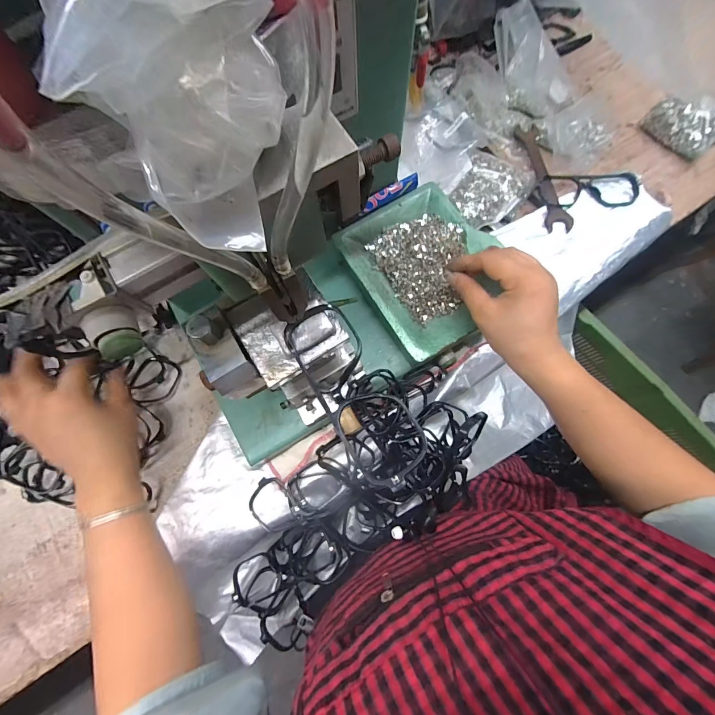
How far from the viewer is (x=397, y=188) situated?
0.427m

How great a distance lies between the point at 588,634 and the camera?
7.59 inches

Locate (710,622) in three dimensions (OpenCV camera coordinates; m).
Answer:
(0.186, 0.140, 0.176)

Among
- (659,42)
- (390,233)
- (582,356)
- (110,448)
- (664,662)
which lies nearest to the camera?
(664,662)

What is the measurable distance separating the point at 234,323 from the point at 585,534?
315mm

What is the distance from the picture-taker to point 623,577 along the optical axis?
0.701 ft

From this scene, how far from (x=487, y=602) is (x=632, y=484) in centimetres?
19.0

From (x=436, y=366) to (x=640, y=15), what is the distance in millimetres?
835

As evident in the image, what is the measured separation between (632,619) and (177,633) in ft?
1.208

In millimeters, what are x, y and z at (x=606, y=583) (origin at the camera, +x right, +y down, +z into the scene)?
(161, 146, 215)

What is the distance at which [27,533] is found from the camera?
434 millimetres

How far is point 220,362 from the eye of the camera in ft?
0.846

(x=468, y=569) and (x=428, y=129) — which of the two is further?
(x=428, y=129)

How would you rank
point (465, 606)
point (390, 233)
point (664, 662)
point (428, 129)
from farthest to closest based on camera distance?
point (428, 129)
point (390, 233)
point (465, 606)
point (664, 662)

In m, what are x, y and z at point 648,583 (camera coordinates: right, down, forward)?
(0.177, 0.137, 0.203)

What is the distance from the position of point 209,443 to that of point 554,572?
0.385m

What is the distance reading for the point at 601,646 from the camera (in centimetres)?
18.5

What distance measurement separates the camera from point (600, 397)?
0.322 metres

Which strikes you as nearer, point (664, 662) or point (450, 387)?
point (664, 662)

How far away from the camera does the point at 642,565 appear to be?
0.212 metres

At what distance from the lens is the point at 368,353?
418 mm

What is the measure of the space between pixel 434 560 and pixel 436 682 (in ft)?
0.266

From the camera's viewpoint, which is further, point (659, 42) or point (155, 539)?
point (659, 42)
